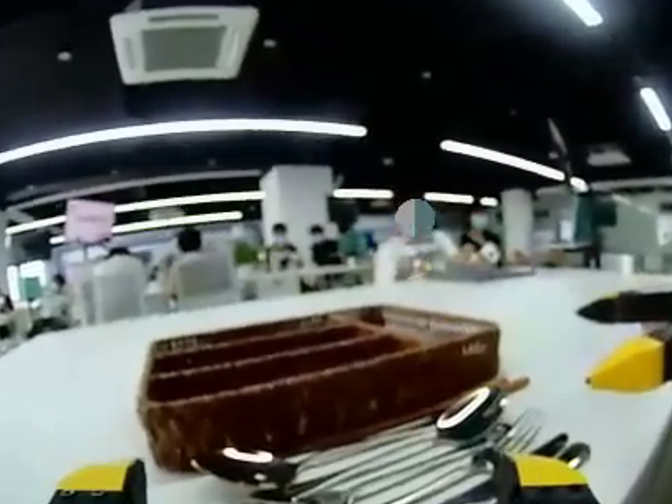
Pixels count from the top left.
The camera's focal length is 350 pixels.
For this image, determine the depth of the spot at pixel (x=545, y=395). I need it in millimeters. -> roughly 257 millimetres
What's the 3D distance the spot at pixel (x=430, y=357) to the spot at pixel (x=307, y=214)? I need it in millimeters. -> roughly 4192 millimetres
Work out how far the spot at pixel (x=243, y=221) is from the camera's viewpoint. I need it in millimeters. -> roughly 4678 millimetres
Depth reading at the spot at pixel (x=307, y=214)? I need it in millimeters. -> roughly 4416 millimetres
